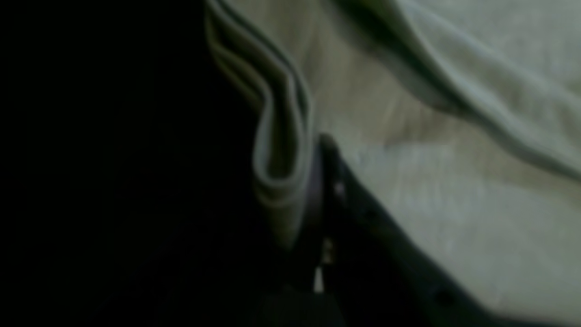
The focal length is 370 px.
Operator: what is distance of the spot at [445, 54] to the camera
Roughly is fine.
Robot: 146 millimeters
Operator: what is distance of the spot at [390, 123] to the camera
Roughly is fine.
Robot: 142 millimeters
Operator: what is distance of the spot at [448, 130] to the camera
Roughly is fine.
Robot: 149 millimeters
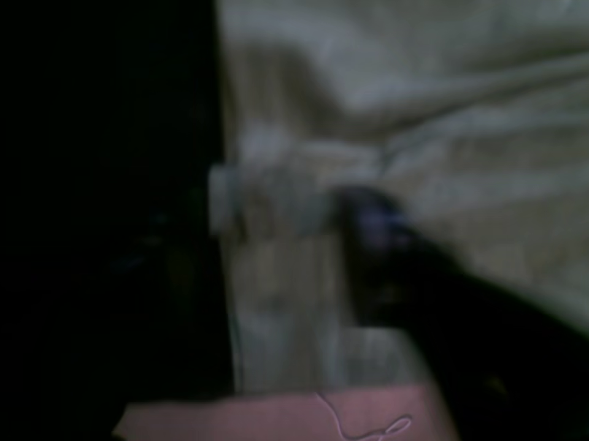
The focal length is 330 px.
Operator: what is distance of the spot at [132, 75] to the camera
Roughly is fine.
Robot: 137 millimeters
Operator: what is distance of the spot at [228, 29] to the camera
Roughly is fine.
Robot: 134 millimeters
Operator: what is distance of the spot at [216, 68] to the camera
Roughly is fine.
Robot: 137 millimeters
